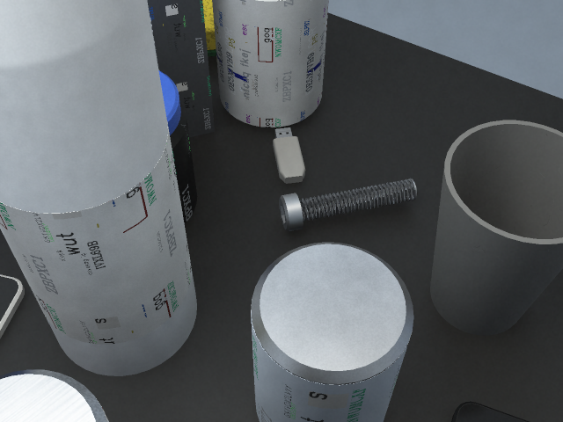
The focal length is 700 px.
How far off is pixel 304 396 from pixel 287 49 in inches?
9.93

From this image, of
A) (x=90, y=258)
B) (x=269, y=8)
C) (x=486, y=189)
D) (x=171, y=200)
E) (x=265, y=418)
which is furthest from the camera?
(x=269, y=8)

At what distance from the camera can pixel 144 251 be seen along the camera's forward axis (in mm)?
333

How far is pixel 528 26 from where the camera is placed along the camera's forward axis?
1910mm

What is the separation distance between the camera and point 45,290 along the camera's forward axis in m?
0.35

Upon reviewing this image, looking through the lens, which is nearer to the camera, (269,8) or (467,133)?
(467,133)

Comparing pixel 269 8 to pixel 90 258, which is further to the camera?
pixel 269 8

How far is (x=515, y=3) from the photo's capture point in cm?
197.6

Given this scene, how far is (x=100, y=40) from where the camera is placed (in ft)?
0.79

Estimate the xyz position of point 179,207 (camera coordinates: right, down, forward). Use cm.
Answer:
(-5.2, -0.2, 35.9)

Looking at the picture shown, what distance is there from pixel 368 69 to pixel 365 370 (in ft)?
1.12

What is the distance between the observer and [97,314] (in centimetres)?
35.5

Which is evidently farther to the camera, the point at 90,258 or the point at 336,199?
the point at 336,199

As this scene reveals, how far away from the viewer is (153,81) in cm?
28.3

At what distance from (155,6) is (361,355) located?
25.8 cm

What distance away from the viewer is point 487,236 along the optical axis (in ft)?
1.13

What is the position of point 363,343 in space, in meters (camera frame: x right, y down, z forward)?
(0.036, 0.057, 0.304)

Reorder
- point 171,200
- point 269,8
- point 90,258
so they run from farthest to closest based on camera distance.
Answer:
point 269,8
point 171,200
point 90,258

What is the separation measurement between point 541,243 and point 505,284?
0.04 metres

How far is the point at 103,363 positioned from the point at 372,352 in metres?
0.17

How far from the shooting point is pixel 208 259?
1.520 ft

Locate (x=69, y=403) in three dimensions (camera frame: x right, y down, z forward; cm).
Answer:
(-8.7, 7.9, 28.6)

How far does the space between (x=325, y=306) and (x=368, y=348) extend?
0.089 feet
